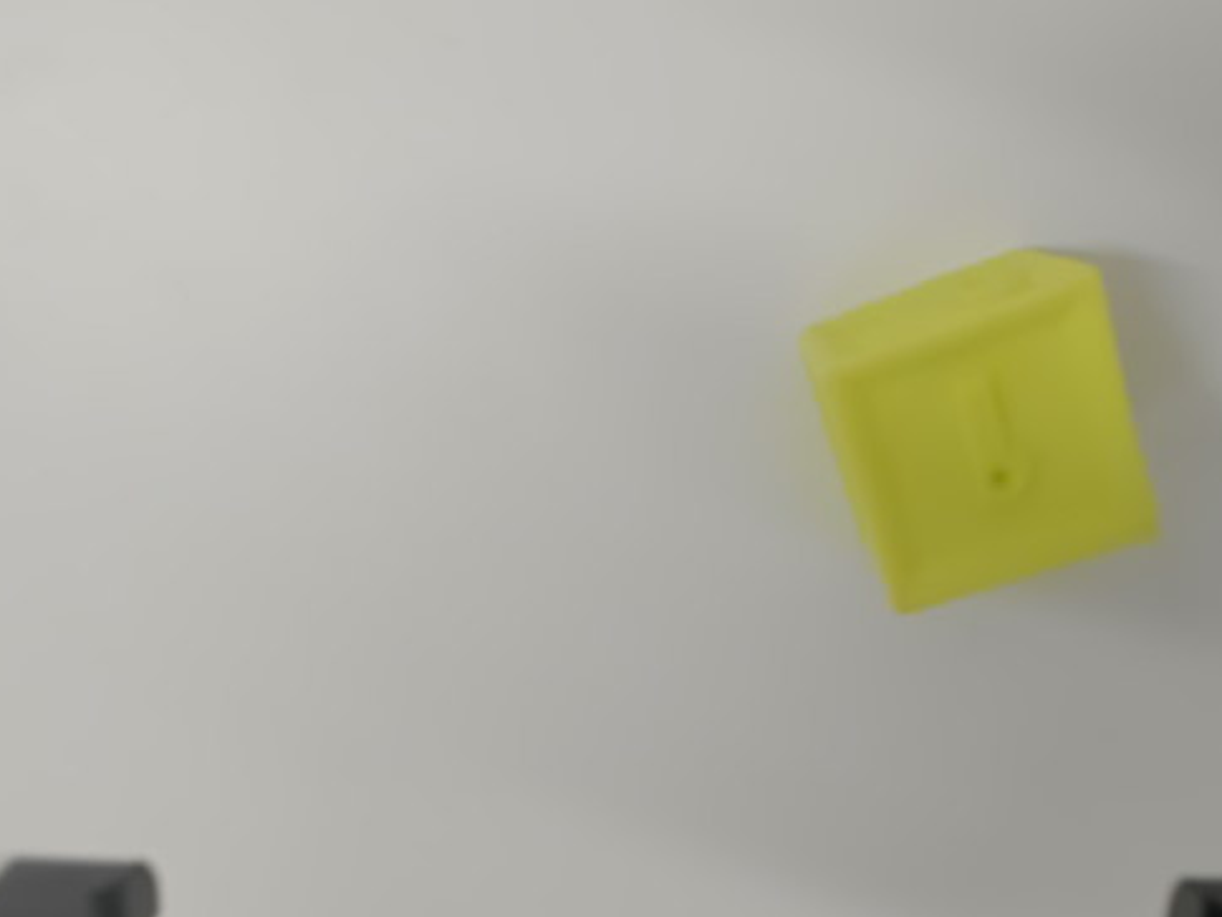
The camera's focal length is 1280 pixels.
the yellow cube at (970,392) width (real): 5.6 cm
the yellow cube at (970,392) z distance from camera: 25.1 cm
